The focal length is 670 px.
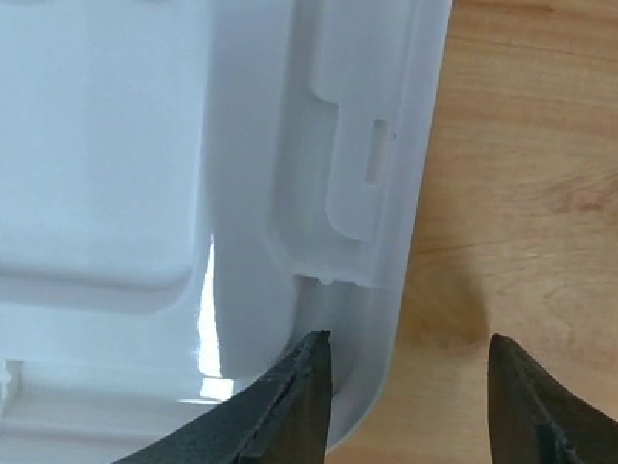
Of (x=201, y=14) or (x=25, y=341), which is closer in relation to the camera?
(x=201, y=14)

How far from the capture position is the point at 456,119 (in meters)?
0.14

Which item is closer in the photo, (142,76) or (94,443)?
(142,76)

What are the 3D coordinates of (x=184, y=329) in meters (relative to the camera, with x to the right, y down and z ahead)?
(-0.026, 0.021, 0.148)

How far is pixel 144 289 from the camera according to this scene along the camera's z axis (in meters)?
0.14

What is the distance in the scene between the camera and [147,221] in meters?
0.14

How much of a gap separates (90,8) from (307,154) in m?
0.05

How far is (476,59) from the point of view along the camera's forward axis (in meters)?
0.13

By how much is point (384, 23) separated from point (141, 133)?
5.1cm

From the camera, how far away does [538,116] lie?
0.14 metres

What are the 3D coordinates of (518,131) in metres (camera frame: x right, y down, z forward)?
(0.045, -0.021, 0.138)

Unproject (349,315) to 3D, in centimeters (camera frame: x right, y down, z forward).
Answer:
(0.9, 1.8, 14.8)

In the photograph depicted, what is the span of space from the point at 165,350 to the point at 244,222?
0.03 m

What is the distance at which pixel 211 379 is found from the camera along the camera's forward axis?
0.501ft

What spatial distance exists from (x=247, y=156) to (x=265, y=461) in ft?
0.23

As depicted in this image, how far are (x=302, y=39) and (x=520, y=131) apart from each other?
0.05 m

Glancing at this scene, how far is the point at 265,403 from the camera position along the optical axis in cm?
10.0

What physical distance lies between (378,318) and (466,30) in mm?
64

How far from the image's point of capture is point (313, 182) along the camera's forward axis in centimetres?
14.1

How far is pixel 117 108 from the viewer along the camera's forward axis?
134 mm
